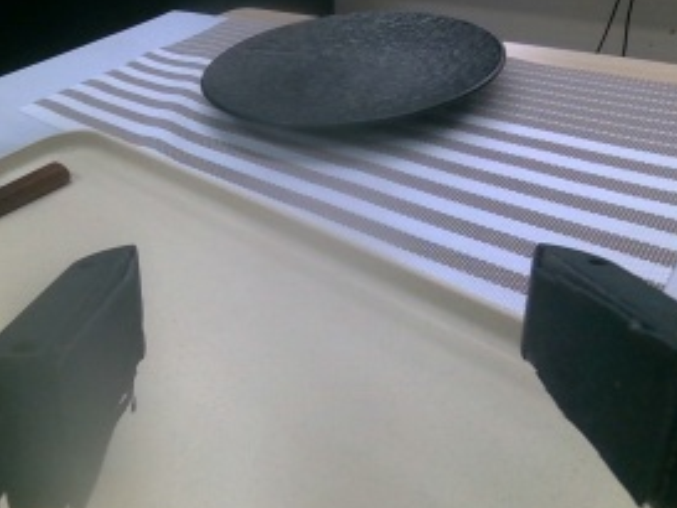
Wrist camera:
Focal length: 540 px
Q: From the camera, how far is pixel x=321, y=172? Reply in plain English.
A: From where the picture was taken, pixel x=321, y=172 is about 0.300 metres away.
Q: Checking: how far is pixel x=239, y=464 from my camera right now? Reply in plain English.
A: Pixel x=239, y=464 lies at roughly 0.166 metres from the camera.
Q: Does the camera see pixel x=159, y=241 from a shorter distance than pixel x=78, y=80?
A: Yes.
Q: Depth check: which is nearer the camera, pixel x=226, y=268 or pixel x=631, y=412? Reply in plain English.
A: Out of pixel x=226, y=268 and pixel x=631, y=412, closest to the camera is pixel x=631, y=412.
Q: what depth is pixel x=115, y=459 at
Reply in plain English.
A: The range from the camera to pixel x=115, y=459 is 0.169 metres.
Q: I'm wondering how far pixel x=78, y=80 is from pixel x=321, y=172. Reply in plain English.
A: The distance of pixel x=321, y=172 from pixel x=78, y=80 is about 0.288 metres.
